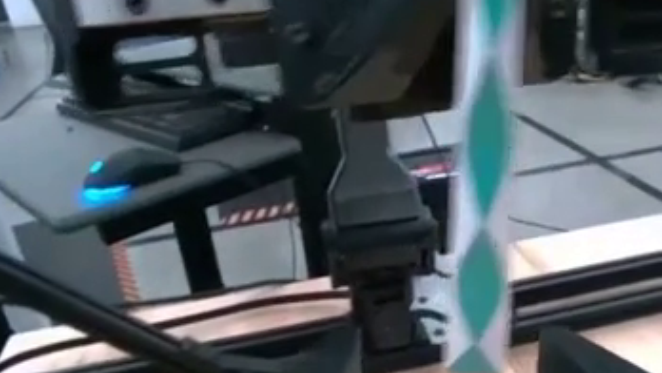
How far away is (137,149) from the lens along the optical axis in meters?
0.885

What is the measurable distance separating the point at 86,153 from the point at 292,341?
0.562 meters

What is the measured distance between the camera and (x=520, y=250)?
25.95 inches

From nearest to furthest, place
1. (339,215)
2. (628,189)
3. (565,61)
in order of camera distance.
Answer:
(565,61), (339,215), (628,189)

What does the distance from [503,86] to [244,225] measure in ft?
8.166

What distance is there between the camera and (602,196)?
2551 millimetres

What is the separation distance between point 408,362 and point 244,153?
462 mm

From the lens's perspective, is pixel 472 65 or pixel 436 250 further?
pixel 436 250

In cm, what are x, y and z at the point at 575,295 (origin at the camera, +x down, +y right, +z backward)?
(10.4, 23.3, -56.1)

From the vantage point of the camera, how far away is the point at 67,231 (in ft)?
2.433

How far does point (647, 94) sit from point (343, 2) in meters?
4.211

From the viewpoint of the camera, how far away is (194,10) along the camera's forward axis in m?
0.167

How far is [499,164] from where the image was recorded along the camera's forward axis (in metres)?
0.111

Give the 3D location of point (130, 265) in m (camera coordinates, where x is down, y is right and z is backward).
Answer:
(0.297, -0.735, -2.345)

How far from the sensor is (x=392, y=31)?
0.124 m

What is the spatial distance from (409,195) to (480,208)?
35.4cm

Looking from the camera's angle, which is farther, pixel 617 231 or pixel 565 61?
pixel 617 231

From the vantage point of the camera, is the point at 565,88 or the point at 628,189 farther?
the point at 565,88

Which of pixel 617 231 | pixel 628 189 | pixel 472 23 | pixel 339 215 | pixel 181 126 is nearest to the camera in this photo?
pixel 472 23

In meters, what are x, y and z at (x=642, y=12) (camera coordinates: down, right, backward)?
(-0.052, 0.092, -0.180)

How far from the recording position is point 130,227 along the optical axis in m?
0.808

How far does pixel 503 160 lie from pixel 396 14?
0.034 metres

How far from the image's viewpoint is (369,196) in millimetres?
467
